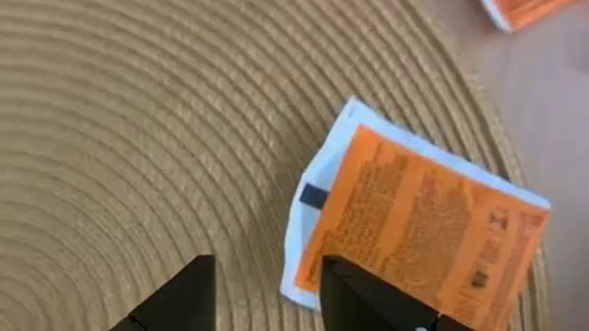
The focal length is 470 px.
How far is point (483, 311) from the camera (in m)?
0.153
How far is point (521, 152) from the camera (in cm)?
16.7
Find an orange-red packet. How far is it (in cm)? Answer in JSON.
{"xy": [436, 231], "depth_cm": 15.3}
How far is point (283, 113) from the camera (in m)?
0.159
